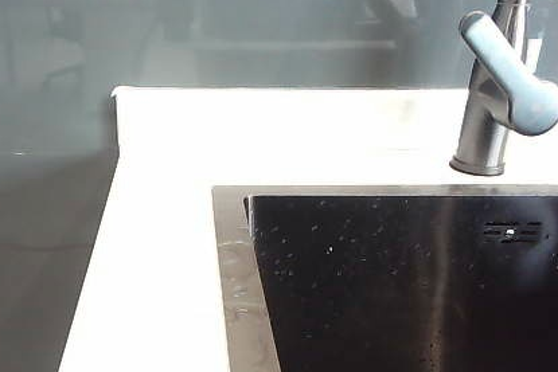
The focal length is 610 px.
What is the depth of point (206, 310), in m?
0.336
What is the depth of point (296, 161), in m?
0.576
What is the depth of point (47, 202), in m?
0.635
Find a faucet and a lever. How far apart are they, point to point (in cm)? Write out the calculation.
Faucet: at (508, 98), depth ≈ 46.5 cm
Lever: at (535, 104), depth ≈ 45.8 cm
Offset in the image plane ≈ 1.8 cm
Depth offset = 46.5 − 45.8 = 0.7 cm
Distance = √(offset in the image plane² + depth offset²) = √(1.8² + 0.7²) = 1.9 cm
